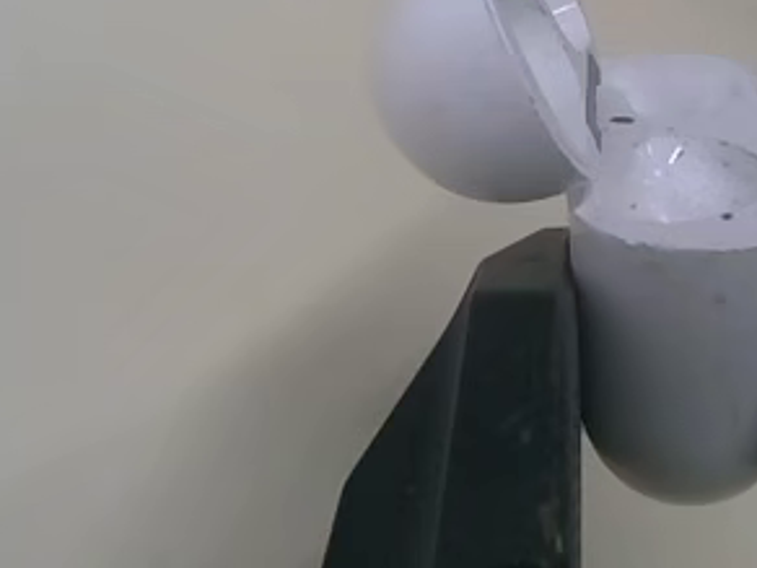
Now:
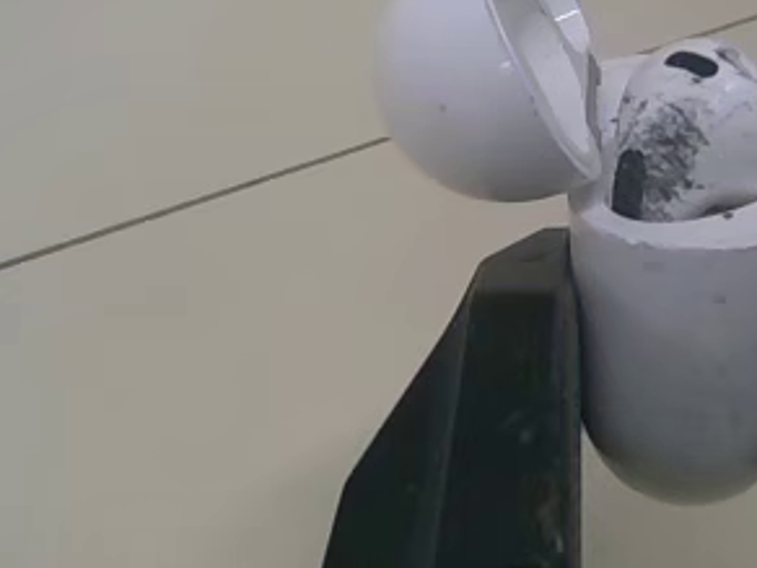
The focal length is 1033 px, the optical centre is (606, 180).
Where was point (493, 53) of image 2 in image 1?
moved
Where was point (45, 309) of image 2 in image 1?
out of view
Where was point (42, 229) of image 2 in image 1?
out of view
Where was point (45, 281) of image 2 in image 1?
out of view
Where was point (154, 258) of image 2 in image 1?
out of view
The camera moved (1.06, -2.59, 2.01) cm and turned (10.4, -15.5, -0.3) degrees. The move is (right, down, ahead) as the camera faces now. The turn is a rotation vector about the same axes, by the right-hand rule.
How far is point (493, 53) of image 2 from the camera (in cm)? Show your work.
Match in image 1: it moved, so can't triangulate
Depth ≈ 7.1 cm
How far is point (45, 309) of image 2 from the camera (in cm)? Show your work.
Match in image 1: out of view, so can't triangulate
Depth ≈ 21.4 cm
